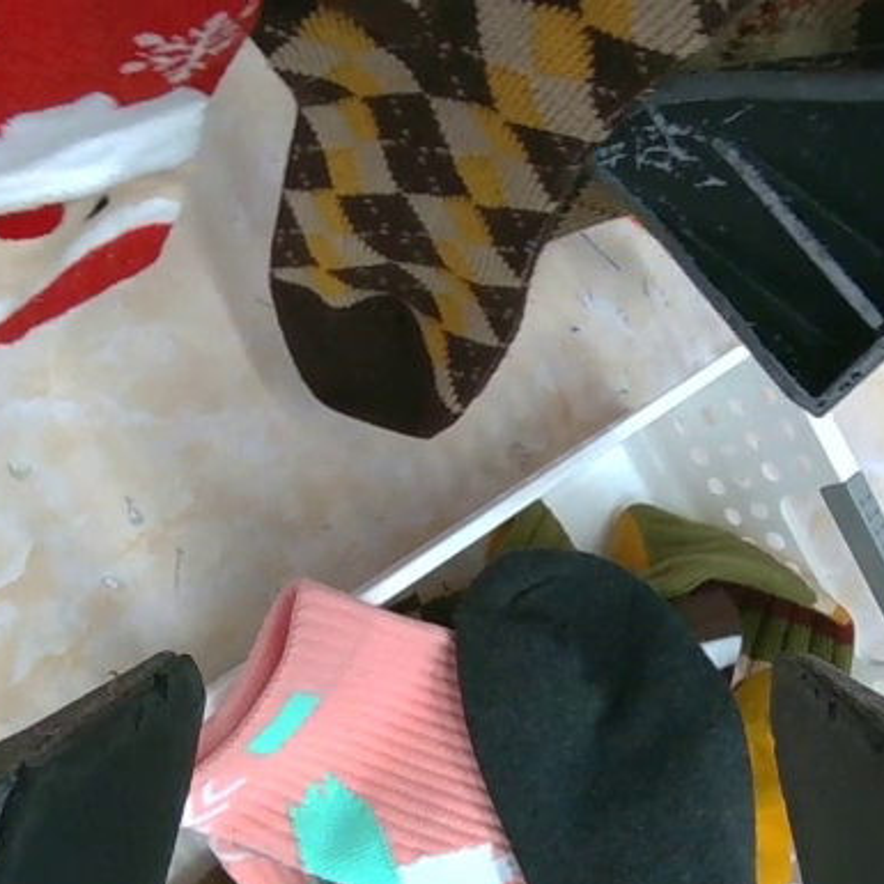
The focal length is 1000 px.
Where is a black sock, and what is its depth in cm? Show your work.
Location: (605, 724)
Edge pixels: (520, 868), (749, 791)
Size in the image = sqrt((749 - 520)^2 + (868 - 791)^2) = 242 px
True size: about 7.7 cm
Depth = focal length * true size / size in the image = 1000 * 7.7 / 242 = 31.8 cm
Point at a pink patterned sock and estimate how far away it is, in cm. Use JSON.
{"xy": [340, 804], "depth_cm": 29.0}
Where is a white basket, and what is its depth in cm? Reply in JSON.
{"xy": [719, 453], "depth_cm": 40.5}
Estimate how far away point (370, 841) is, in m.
0.287
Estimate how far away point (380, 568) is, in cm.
37.6
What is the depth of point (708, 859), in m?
0.298
